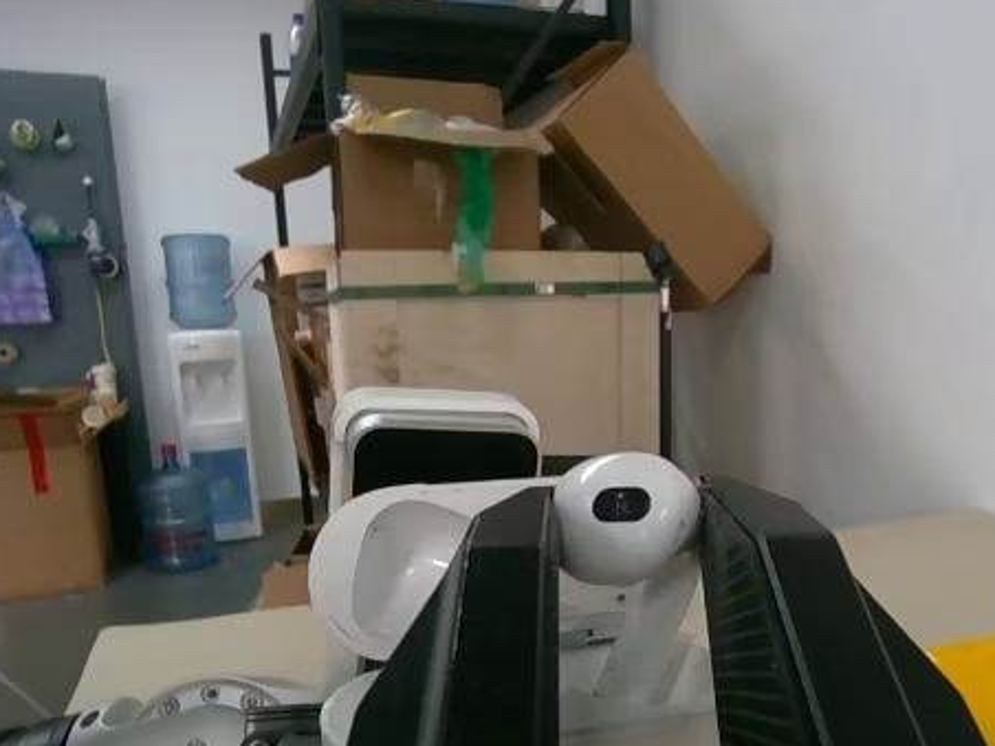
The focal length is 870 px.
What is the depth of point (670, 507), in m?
0.095
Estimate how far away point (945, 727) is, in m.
0.063
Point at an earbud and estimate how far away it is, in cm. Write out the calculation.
Pixel: (626, 505)
Opposite edges: (627, 454), (627, 584)
Size in the image = 584 - 454 = 130 px
Actual size ≈ 1.4 cm
Distance from the camera = focal length × actual size / size in the image = 870 × 1.4 / 130 = 9.4 cm
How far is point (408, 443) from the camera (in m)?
0.194
